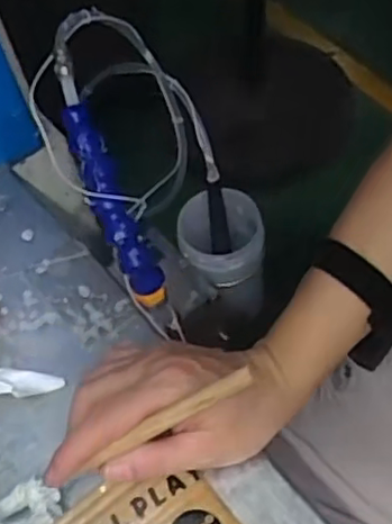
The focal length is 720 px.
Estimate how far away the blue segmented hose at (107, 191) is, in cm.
48.3
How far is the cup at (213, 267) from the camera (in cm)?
64.5
